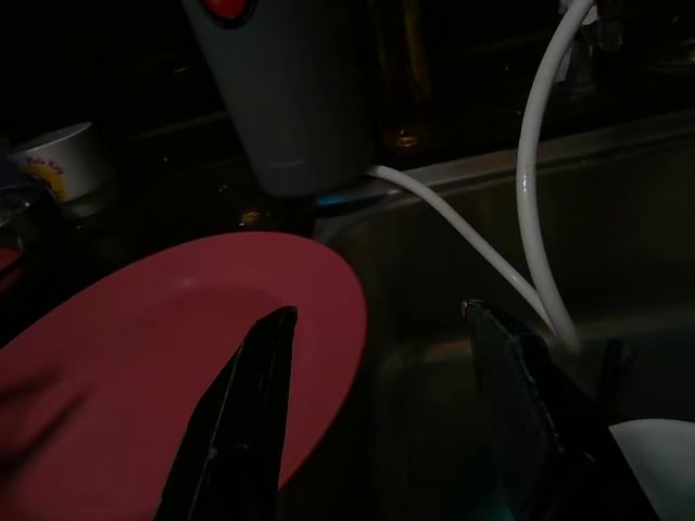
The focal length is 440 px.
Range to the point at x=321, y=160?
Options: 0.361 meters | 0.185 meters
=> 0.361 meters
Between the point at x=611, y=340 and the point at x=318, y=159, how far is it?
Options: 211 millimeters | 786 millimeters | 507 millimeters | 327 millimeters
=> 327 millimeters
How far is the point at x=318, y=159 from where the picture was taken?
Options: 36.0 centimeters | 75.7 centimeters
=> 36.0 centimeters
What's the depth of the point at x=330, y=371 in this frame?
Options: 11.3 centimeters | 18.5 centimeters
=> 18.5 centimeters
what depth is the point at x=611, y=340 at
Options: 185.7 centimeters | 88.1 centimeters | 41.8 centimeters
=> 41.8 centimeters
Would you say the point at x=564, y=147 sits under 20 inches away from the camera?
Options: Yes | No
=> Yes
